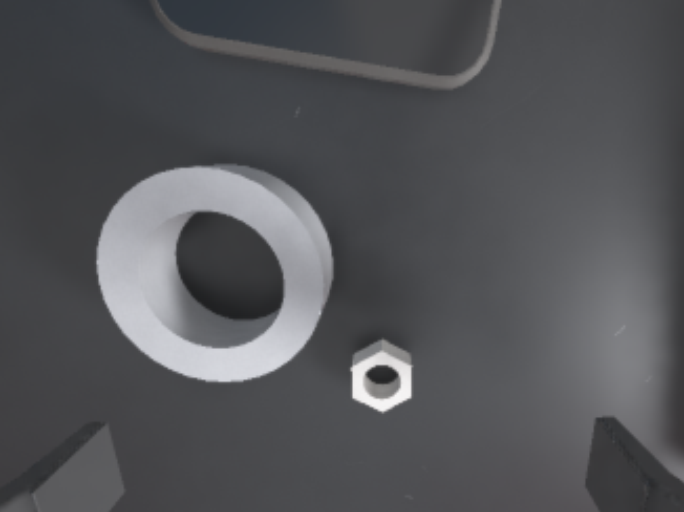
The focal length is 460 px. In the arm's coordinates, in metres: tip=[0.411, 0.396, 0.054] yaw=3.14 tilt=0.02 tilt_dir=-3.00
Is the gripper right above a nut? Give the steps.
Nut: pixel (380, 391)
Where the gripper would land: (361, 390)
Offset right in the picture ≈ 0.006 m
Offset up in the picture ≈ 0.001 m
Picture right, in the arm's axes = (cos(yaw), sin(yaw)) = (cos(3.14), sin(3.14)) = (-1.000, 0.002)
Picture up, in the arm's axes = (-sin(yaw), cos(yaw)) = (-0.002, -1.000)
Move = offset right * picture right + offset up * picture up = 0.006 * (-1.000, 0.002) + 0.001 * (-0.002, -1.000) = (-0.006, -0.001) m
New position = tip + move = (0.411, 0.396) + (-0.006, -0.001) = (0.405, 0.395) m
Length of the move = sqrt((-0.006)^2 + (-0.001)^2) = 0.006 m
Lined up (within 0.02 m)? 0.006 < 0.02, so yes
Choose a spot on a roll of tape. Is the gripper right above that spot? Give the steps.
Roll of tape: pixel (164, 296)
Where the gripper would land: (361, 390)
Offset right in the picture ≈ -0.046 m
Offset up in the picture ≈ 0.033 m
Picture right, in the arm's axes = (cos(yaw), sin(yaw)) = (cos(3.14), sin(3.14)) = (-1.000, 0.002)
Picture up, in the arm's axes = (-sin(yaw), cos(yaw)) = (-0.002, -1.000)
Move = offset right * picture right + offset up * picture up = -0.046 * (-1.000, 0.002) + 0.033 * (-0.002, -1.000) = (0.046, -0.033) m
New position = tip + move = (0.411, 0.396) + (0.046, -0.033) = (0.457, 0.363) m
Length of the move = sqrt(0.046^2 + (-0.033)^2) = 0.057 m
Lined up (within 0.02 m)? 0.057 >= 0.02, so no
